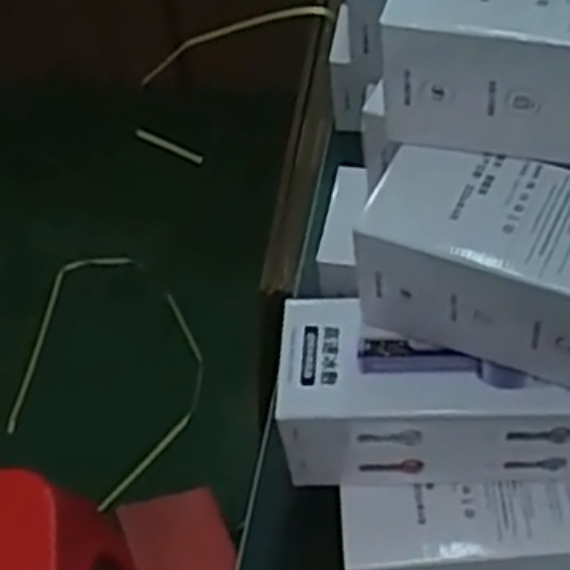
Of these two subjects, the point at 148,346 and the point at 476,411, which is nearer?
the point at 476,411

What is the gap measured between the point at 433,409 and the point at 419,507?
0.074m

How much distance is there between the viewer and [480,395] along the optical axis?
0.458 metres

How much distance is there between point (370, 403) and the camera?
464 millimetres

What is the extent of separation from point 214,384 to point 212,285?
0.178 metres

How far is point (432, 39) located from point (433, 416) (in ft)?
0.559

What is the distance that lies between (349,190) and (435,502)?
0.181 metres

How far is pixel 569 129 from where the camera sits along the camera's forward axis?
1.412 feet

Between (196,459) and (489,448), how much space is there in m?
1.337

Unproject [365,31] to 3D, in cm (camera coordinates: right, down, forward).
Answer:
(4.7, -14.8, 57.9)

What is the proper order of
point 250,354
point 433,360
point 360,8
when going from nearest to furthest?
point 433,360, point 360,8, point 250,354

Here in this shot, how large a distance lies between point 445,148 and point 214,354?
1278mm

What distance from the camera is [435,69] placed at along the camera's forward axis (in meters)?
0.427

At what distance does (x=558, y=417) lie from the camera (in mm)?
451

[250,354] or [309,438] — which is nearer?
[309,438]

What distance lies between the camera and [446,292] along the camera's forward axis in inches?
17.57

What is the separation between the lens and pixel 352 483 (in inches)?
20.20

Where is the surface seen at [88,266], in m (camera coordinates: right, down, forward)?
(-0.336, -0.031, 1.734)

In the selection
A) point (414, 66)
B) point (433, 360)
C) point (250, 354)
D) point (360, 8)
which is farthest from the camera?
point (250, 354)

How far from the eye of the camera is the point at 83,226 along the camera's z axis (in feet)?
7.268

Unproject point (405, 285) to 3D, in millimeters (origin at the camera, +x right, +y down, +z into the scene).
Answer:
(55, 0, 453)

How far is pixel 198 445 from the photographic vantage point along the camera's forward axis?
176.9 cm

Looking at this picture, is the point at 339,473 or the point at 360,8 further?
the point at 360,8
